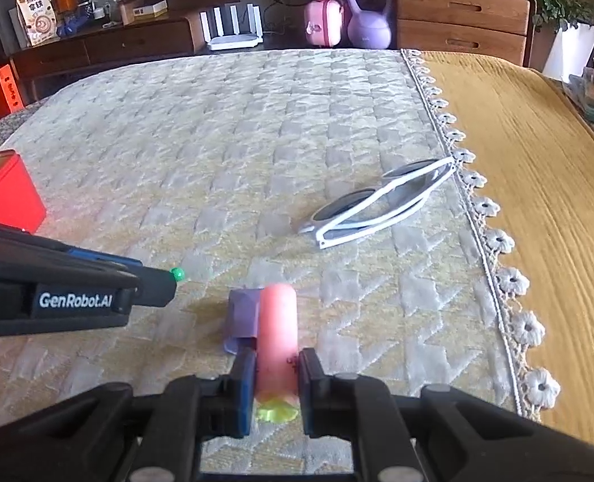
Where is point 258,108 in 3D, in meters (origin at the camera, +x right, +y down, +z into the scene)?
(-0.038, -0.135, 0.413)

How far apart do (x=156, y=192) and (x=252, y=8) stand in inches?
63.61

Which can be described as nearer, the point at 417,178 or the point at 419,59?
the point at 417,178

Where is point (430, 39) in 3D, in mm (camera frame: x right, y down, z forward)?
(497, -747, 1383)

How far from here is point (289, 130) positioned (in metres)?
0.37

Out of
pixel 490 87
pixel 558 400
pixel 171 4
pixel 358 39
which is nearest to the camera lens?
pixel 558 400

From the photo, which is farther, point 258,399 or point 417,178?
point 417,178

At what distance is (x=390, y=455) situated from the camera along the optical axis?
2.43 inches

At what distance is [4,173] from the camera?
10.01 inches

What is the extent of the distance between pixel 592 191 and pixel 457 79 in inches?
9.12

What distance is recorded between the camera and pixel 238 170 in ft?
1.07

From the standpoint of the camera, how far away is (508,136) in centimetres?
35.1

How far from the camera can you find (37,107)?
54.1 centimetres

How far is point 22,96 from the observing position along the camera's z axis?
6.234ft

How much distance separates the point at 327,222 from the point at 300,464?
0.444 feet

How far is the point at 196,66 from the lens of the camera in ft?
1.74

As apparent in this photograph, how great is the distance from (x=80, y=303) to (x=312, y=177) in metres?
0.23

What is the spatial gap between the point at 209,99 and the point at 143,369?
330 millimetres

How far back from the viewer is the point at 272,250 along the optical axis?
0.26 meters

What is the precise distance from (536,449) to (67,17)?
8.127 feet

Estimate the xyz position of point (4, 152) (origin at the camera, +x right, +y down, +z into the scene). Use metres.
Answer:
(-0.233, -0.074, 0.274)

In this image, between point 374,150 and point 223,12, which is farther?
point 223,12

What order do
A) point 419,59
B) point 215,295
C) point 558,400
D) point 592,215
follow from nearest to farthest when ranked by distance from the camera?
point 558,400 → point 215,295 → point 592,215 → point 419,59
